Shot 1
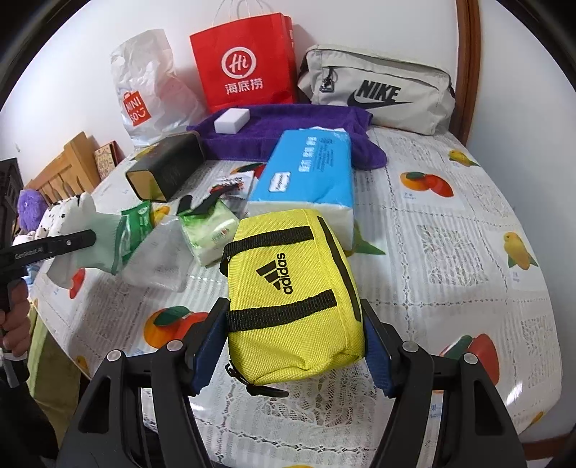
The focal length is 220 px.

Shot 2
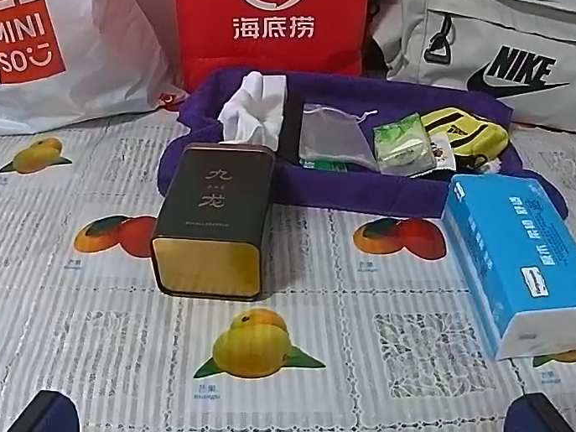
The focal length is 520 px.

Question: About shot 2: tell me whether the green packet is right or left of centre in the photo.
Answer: right

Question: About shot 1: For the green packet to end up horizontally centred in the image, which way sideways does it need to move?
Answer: right

